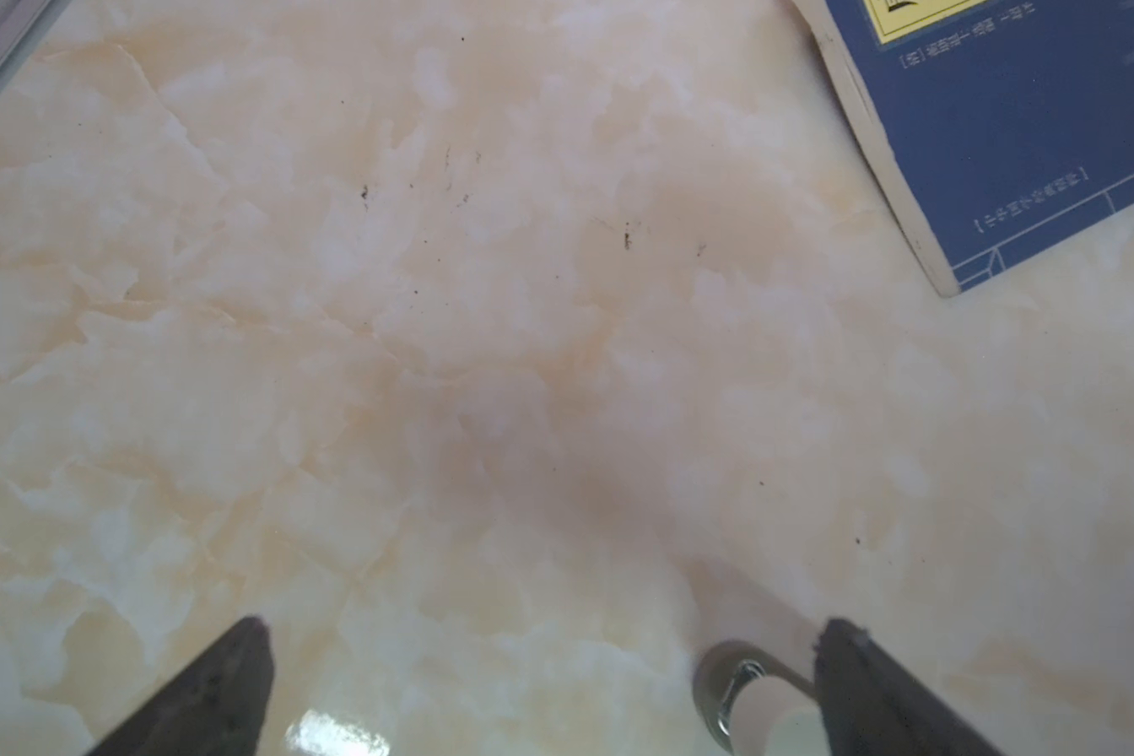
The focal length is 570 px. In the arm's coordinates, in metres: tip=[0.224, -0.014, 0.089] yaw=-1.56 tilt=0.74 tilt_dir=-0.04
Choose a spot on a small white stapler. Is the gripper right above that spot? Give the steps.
Small white stapler: pixel (758, 707)
Where the gripper would land: (518, 584)
Error right in the picture ≈ 0.060 m
Error up in the picture ≈ -0.024 m
Picture right, in the arm's axes = (cos(yaw), sin(yaw)) = (cos(-1.56), sin(-1.56)) = (0.011, -1.000)
Picture up, in the arm's axes = (-sin(yaw), cos(yaw)) = (1.000, 0.011)
Move = error right × picture right + error up × picture up = 0.060 × (0.011, -1.000) + (-0.024) × (1.000, 0.011) = (-0.023, -0.060) m
New position = tip + move = (0.224, -0.014) + (-0.023, -0.060) = (0.201, -0.074) m
Length of the move = √((-0.023)² + (-0.060)²) = 0.064 m
Lined up (within 0.02 m)? 0.064 ≥ 0.02, so no
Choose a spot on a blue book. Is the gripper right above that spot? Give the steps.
Blue book: pixel (1063, 68)
Where the gripper would land: (518, 584)
Error right in the picture ≈ 0.200 m
Error up in the picture ≈ 0.166 m
Picture right, in the arm's axes = (cos(yaw), sin(yaw)) = (cos(-1.56), sin(-1.56)) = (0.011, -1.000)
Picture up, in the arm's axes = (-sin(yaw), cos(yaw)) = (1.000, 0.011)
Move = error right × picture right + error up × picture up = 0.200 × (0.011, -1.000) + 0.166 × (1.000, 0.011) = (0.168, -0.198) m
New position = tip + move = (0.224, -0.014) + (0.168, -0.198) = (0.392, -0.212) m
Length of the move = √(0.168² + (-0.198)²) = 0.260 m
Lined up (within 0.02 m)? 0.260 ≥ 0.02, so no
